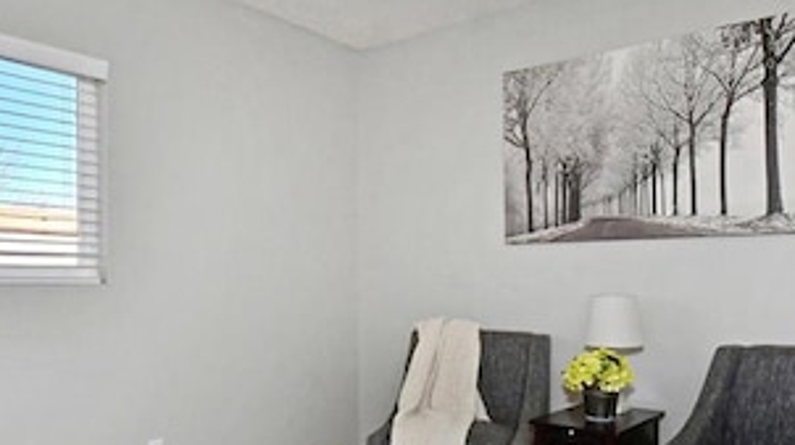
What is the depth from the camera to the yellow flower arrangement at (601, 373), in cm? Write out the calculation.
Opposite edges: (560, 374), (634, 373)
Actual size across the view ≈ 29.2 cm
Size in the image = √((634 - 560)² + (374 - 373)²) = 74 px
Focal length ≈ 740 px
Depth = focal length × actual size / size in the image = 740 × 29.2 / 74 = 292.0 cm
